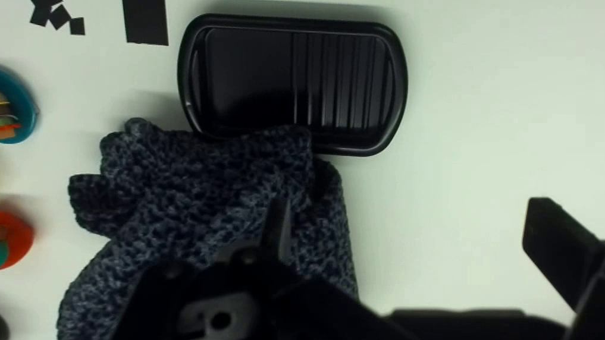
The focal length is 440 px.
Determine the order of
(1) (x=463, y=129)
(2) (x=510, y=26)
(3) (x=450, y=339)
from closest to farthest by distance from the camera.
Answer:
(3) (x=450, y=339) < (2) (x=510, y=26) < (1) (x=463, y=129)

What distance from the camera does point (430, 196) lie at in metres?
0.55

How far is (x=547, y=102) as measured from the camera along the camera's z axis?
1.597 ft

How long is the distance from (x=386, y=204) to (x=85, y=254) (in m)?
0.44

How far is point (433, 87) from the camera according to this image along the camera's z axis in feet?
1.62

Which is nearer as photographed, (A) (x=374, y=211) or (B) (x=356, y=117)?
(B) (x=356, y=117)

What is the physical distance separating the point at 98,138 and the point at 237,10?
0.816ft

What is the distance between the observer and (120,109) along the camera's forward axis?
0.55 m

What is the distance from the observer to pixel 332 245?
0.45 metres

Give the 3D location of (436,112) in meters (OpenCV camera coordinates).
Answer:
(0.158, -0.068, 0.506)

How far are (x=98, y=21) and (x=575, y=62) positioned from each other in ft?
1.77

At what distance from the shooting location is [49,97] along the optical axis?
0.56 m

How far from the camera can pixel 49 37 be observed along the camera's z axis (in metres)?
0.52

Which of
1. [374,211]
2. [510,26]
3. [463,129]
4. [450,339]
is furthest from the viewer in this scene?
[374,211]

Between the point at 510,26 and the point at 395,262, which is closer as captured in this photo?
the point at 510,26

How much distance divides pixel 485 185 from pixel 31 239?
626mm

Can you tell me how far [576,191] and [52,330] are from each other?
0.80 meters

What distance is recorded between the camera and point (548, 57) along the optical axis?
0.47 m

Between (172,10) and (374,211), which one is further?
(374,211)

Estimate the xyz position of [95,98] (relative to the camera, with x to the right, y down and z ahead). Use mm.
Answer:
(-255, -88, 550)

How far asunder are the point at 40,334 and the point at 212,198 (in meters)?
0.51

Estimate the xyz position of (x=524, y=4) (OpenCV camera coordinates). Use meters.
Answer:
(0.236, -0.176, 0.448)

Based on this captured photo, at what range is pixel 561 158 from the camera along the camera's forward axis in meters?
0.51
